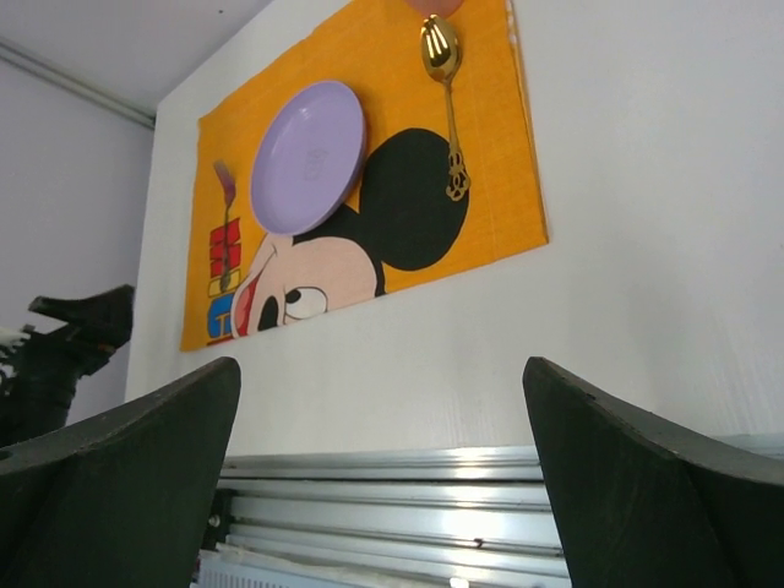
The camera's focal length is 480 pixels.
Is the gold spoon at [442, 55] to the gripper's left or to its right?
right
What forward advance puts the fingertips level with the gold spoon at [442, 55]?
41.4 centimetres
